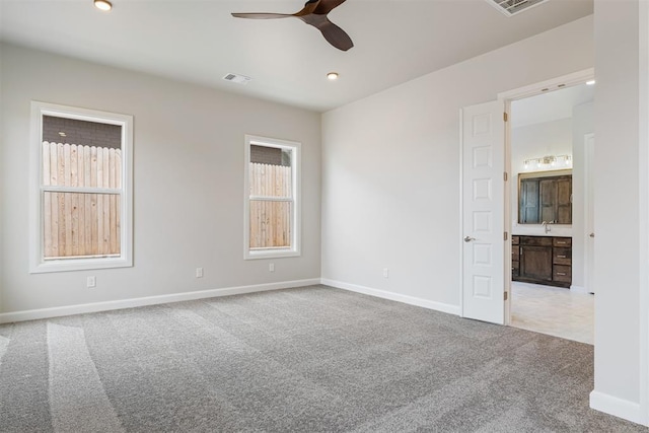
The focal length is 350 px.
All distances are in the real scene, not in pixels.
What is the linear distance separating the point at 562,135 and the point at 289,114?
197 inches

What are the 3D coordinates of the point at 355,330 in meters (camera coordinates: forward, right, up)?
(3.54, 0.31, -1.16)

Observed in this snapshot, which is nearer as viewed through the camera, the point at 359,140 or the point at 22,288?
the point at 22,288

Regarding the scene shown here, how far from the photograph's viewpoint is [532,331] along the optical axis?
3.55m

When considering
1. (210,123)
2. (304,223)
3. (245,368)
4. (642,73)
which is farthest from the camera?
(304,223)

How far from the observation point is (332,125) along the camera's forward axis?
5.98m

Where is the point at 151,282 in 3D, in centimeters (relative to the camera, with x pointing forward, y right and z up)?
(455, -226, -86)

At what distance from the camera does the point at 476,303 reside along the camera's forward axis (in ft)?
12.7

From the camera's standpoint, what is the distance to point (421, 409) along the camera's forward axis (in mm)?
2049

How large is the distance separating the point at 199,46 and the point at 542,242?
6.21 meters

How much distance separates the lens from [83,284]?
4113 millimetres

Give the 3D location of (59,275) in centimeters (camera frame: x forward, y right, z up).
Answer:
(398, -303, -67)

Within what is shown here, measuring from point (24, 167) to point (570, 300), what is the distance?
7107mm

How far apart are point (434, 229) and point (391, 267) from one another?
2.91ft

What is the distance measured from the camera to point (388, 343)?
315cm

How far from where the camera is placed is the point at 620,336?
1.98 metres

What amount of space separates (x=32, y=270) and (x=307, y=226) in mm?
3678

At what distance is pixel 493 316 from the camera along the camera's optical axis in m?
3.74

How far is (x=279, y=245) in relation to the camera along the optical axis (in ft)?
19.2

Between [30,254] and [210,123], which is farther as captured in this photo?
[210,123]

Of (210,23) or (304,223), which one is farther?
(304,223)

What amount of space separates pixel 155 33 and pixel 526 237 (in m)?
6.59

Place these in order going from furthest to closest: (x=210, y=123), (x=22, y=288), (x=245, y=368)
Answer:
(x=210, y=123)
(x=22, y=288)
(x=245, y=368)
